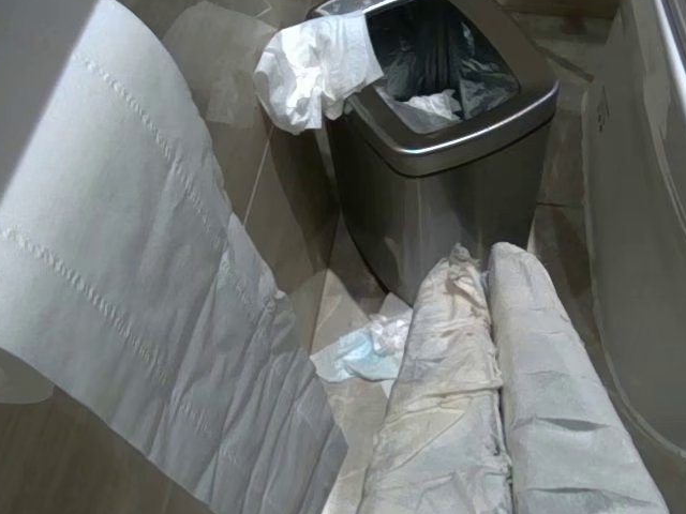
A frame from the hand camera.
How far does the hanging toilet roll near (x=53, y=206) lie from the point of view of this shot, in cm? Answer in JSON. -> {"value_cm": 17.0}
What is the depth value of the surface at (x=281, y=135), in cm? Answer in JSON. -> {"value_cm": 65.9}
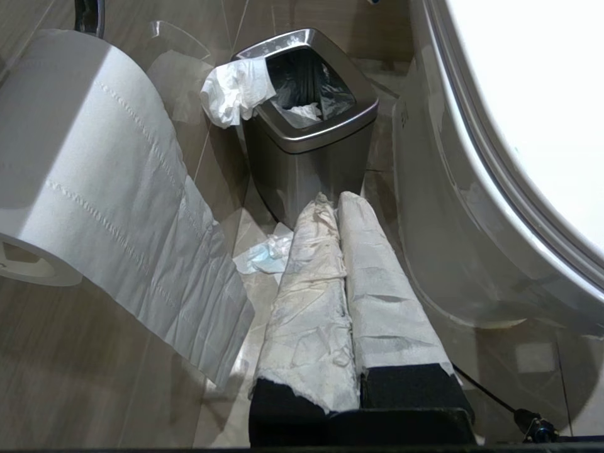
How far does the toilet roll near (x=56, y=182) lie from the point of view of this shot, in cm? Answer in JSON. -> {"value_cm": 15.0}
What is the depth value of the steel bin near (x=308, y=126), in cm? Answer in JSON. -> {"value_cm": 57.4}
